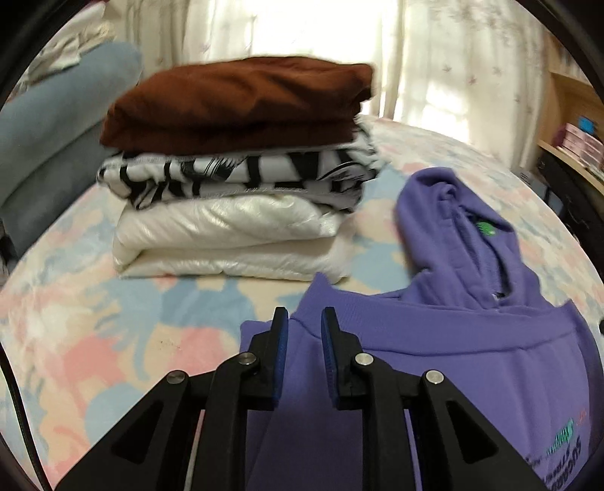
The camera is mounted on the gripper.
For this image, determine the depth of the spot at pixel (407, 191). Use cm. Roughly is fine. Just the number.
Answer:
28
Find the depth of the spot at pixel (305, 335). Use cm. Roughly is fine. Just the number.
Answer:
15
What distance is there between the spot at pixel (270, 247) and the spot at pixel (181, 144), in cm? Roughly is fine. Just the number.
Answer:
11
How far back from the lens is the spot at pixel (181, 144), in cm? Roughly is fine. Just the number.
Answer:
14
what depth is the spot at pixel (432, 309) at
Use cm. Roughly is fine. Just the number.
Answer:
16
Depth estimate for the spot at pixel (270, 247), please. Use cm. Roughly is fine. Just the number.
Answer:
18
